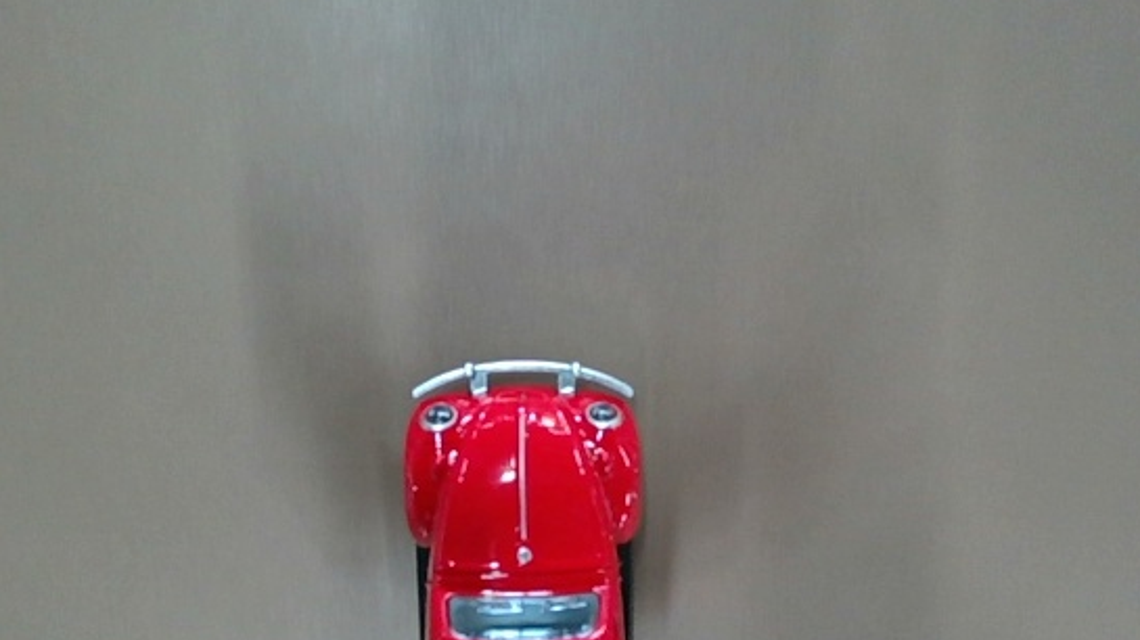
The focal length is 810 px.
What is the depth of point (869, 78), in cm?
16.1
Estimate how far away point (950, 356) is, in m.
0.17
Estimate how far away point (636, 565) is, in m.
0.17
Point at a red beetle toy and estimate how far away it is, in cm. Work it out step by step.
Pixel: (523, 622)
Edge pixels: (425, 626), (626, 626)
Apparent size = 626 - 425 = 201 px
Real size ≈ 3.5 cm
Depth = focal length · real size / apparent size = 810 · 3.5 / 201 = 14.1 cm
